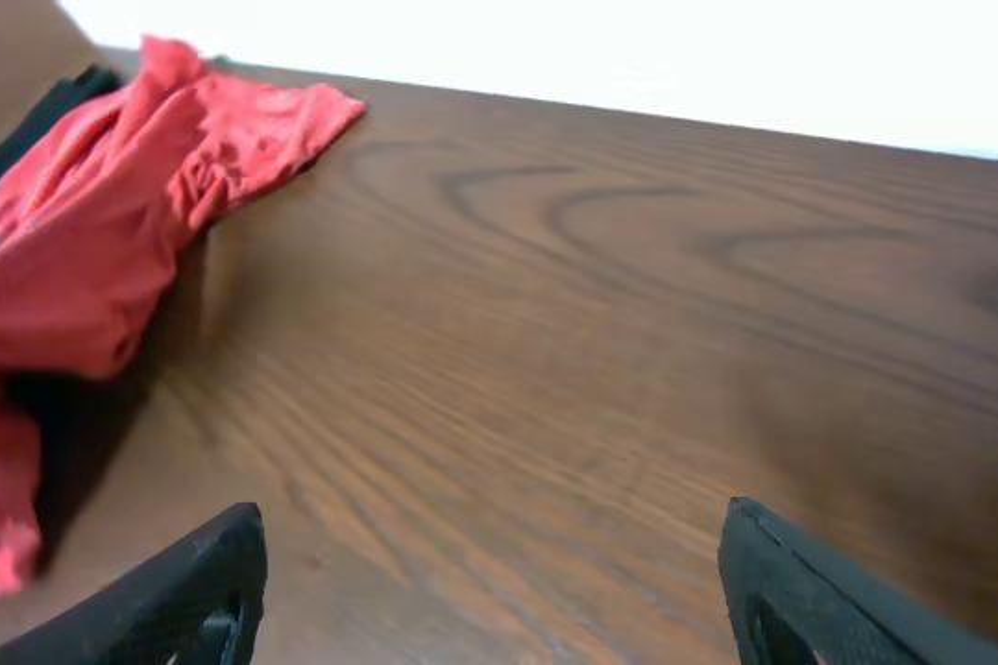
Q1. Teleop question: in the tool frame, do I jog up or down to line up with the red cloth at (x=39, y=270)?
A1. down

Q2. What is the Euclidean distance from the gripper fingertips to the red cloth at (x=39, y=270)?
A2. around 412 mm

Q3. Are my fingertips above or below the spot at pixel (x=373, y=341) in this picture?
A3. below

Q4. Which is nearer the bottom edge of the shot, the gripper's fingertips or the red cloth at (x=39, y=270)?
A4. the gripper's fingertips

